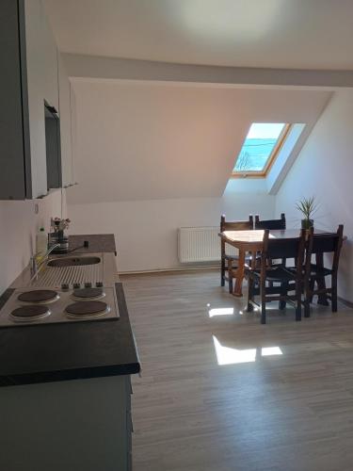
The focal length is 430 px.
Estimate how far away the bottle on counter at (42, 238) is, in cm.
275.8
